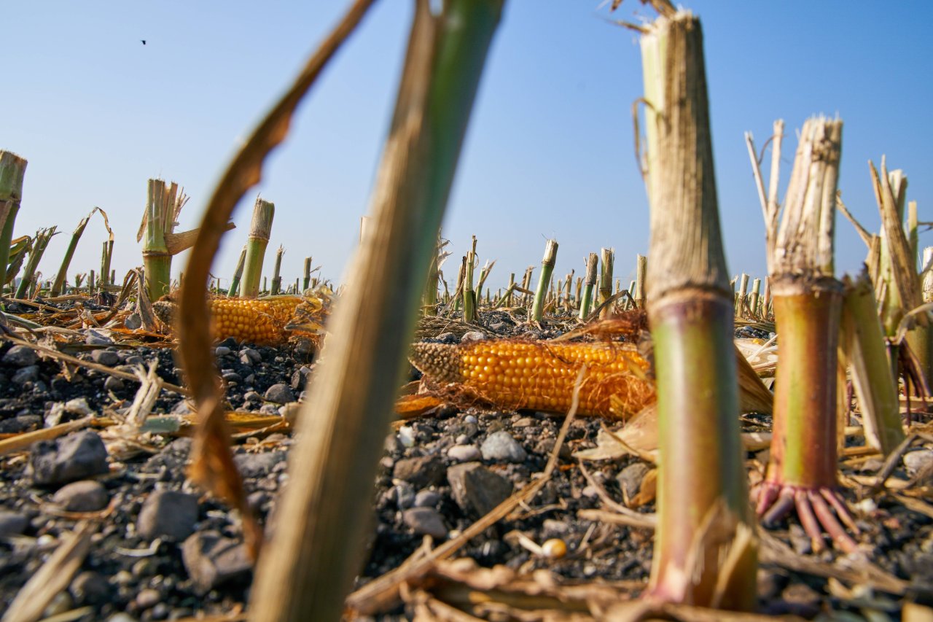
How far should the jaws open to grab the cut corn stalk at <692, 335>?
0.023 meters
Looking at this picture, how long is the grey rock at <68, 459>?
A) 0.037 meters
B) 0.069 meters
A
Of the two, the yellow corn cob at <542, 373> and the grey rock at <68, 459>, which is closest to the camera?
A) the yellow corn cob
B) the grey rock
B
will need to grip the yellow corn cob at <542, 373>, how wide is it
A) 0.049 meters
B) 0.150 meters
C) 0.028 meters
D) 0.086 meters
A
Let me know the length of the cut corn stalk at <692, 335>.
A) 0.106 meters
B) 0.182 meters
B
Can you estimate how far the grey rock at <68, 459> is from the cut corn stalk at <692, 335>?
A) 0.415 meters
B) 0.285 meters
B
